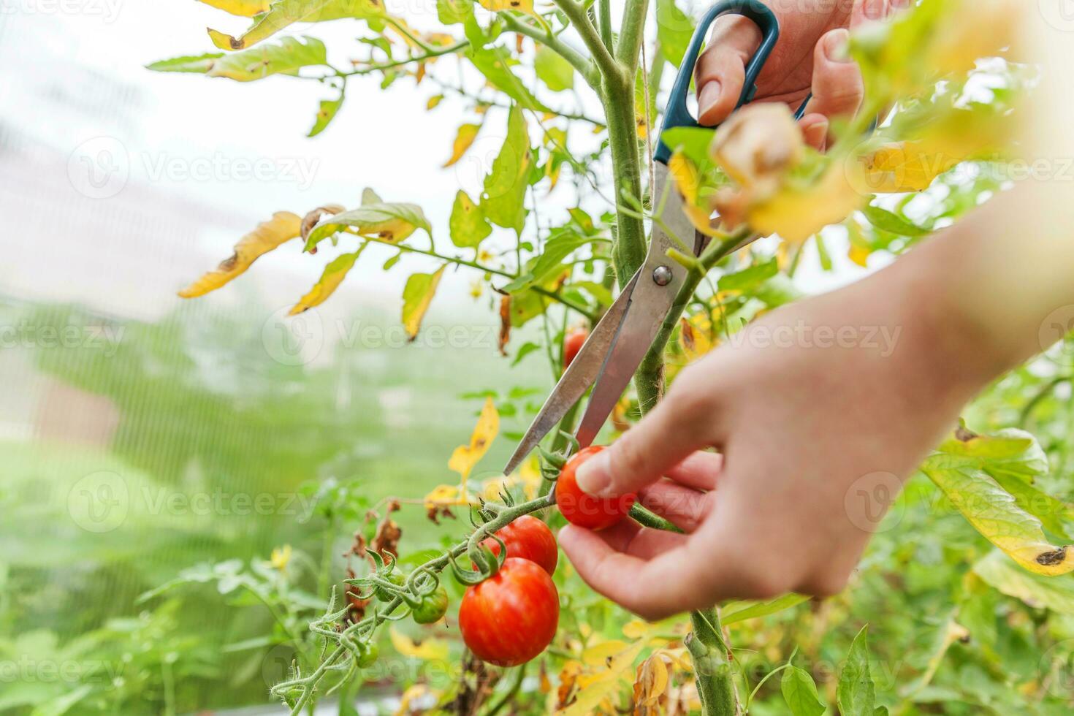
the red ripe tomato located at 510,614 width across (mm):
34
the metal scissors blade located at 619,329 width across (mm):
18
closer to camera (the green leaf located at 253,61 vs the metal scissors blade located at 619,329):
metal scissors blade
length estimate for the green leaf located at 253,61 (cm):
7.1
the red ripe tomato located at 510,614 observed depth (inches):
9.2
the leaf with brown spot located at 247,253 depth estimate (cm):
29.7
